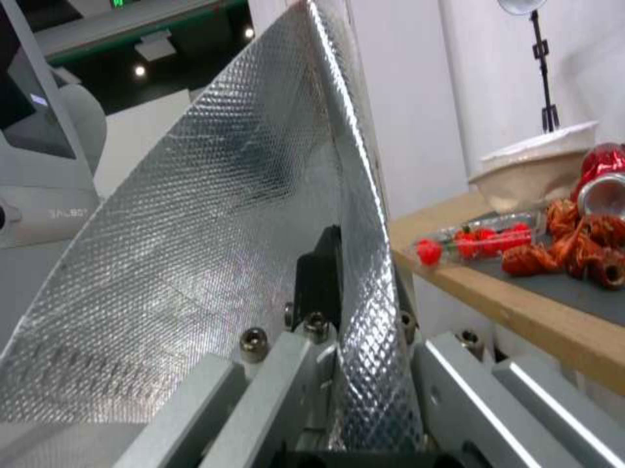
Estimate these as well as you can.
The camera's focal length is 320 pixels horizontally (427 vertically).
Less than 10 inches between the lens and the spot at pixel [606, 223]? True or false?
False
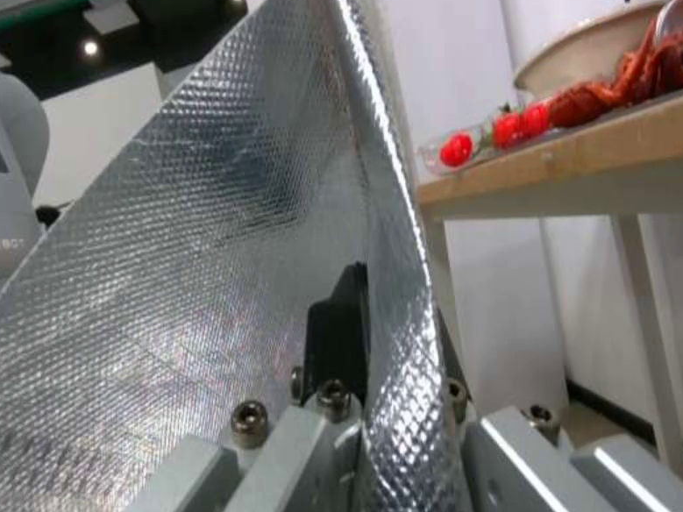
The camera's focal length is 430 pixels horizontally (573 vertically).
Less than 30 inches between the lens and the spot at pixel [510, 272]? True or false?
False
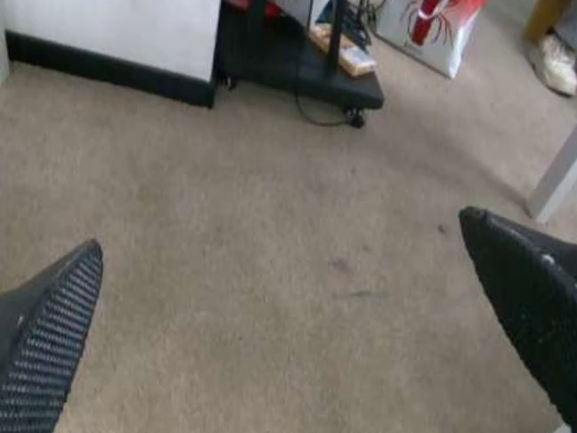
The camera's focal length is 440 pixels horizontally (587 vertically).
Less than 90 inches between the lens and the spot at pixel [341, 88]? True or false?
True
